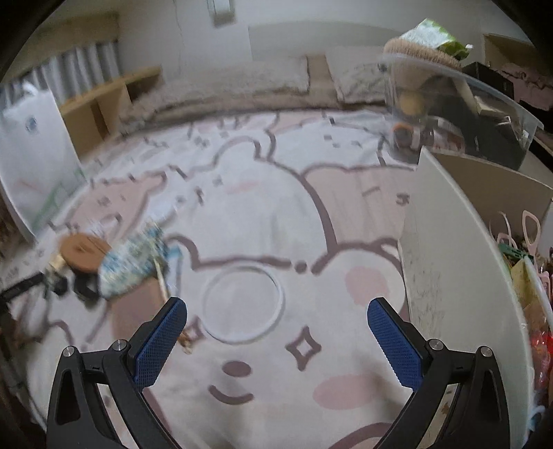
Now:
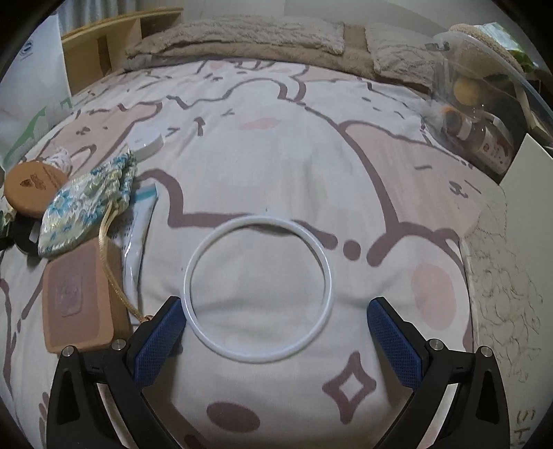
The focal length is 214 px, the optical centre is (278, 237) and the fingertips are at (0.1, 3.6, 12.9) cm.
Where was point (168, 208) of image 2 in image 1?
[189, 259]
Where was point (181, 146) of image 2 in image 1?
[190, 215]
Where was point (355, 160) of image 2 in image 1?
[309, 205]
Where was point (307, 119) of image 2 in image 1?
[276, 176]
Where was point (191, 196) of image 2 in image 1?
[203, 249]
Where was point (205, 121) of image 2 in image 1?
[203, 191]
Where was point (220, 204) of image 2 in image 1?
[221, 253]
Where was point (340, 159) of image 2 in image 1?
[298, 207]
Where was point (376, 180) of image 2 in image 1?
[324, 217]
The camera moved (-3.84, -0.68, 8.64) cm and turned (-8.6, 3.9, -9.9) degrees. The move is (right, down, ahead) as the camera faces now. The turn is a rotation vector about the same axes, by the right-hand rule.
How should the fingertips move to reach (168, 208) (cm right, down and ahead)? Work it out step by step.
Same point in image 1: (189, 259)
Lens distortion: too large to triangulate
Estimated depth ≈ 13.5 cm
Right of the camera ≈ -7.8 cm
Down from the camera ≈ -2.1 cm
Offset = (right, down, depth) - fingertips = (-7.8, -2.1, 13.5) - (0.1, 3.6, 12.9) = (-7.9, -5.7, 0.6) cm
Is that point where the fingertips would close? no
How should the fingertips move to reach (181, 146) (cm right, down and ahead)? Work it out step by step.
Same point in image 1: (190, 215)
Lens distortion: too large to triangulate
Estimated depth ≈ 18.3 cm
Right of the camera ≈ -9.6 cm
Down from the camera ≈ -9.0 cm
Offset = (right, down, depth) - fingertips = (-9.6, -9.0, 18.3) - (0.1, 3.6, 12.9) = (-9.7, -12.6, 5.4) cm
Is that point where the fingertips would close? no
